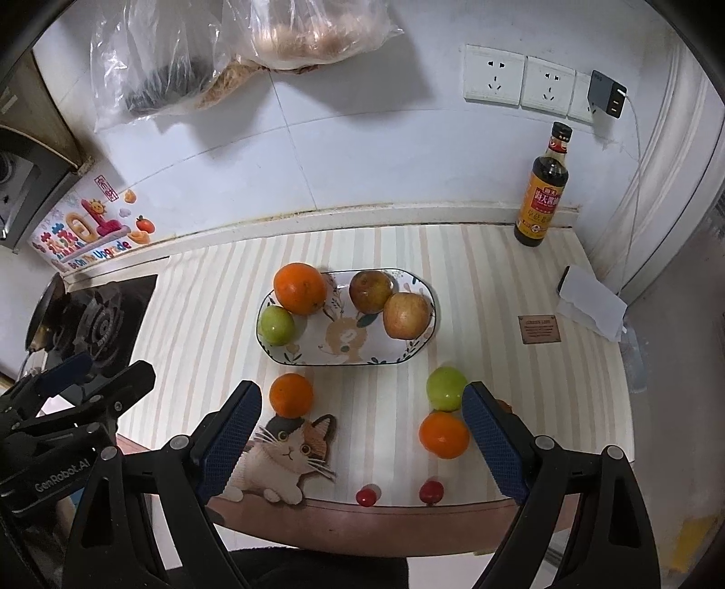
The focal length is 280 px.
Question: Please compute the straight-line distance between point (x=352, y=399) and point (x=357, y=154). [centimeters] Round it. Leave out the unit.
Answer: 37

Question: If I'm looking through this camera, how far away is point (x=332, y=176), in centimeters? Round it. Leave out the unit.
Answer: 44

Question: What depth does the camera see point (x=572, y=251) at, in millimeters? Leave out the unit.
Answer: 434

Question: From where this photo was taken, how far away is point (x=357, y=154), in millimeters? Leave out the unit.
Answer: 396

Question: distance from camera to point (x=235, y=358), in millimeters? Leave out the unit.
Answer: 430

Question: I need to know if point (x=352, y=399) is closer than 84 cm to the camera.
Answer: Yes

